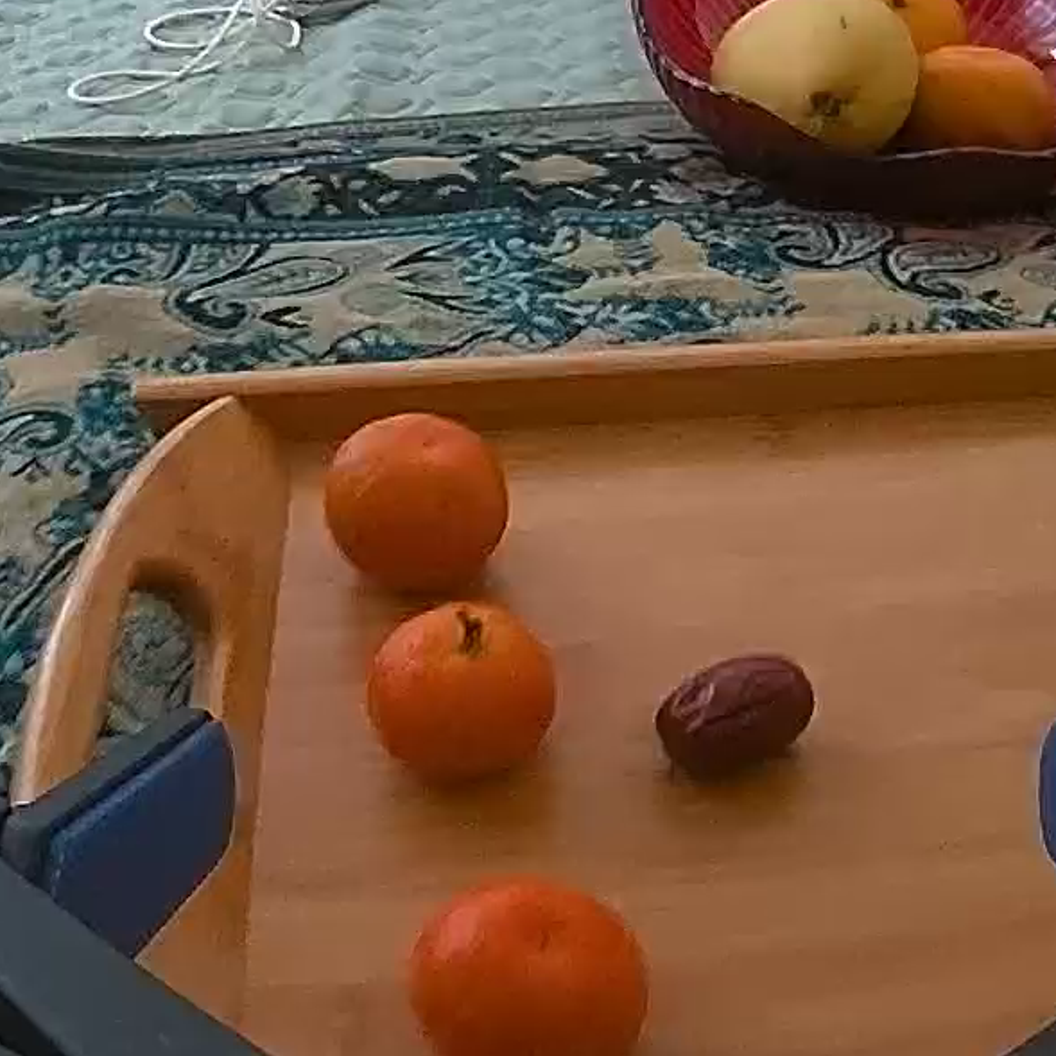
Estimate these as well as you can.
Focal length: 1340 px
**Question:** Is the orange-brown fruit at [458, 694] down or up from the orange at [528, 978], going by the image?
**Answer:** Up

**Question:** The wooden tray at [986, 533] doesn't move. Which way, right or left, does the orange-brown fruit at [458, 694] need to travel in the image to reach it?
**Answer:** Right

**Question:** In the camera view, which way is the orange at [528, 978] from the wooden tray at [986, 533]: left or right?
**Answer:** Left

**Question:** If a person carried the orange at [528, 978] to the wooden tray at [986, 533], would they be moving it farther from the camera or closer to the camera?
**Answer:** Farther

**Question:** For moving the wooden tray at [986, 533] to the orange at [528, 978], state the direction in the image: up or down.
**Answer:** Down

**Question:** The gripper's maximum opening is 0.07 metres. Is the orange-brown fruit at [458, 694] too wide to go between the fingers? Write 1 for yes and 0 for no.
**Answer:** 0

